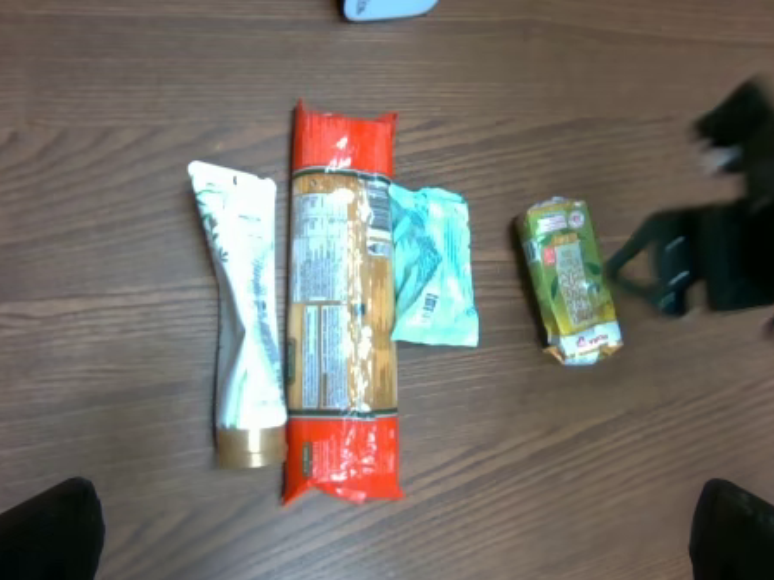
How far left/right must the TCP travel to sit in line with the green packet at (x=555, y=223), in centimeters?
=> Probably 13.9 centimeters right.
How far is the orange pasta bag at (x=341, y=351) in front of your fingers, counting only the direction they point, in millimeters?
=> Around 281 millimeters to go.
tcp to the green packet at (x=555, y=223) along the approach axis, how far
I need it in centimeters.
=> It's 38.0 centimeters.
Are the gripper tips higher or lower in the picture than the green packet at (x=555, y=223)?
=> The gripper tips are lower in the picture.
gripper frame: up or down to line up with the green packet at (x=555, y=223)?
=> The gripper should go down.
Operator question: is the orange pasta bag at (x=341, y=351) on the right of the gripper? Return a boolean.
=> false
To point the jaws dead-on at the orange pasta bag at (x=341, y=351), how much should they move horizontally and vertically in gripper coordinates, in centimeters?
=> Move 3.3 centimeters left and 13.2 centimeters down.
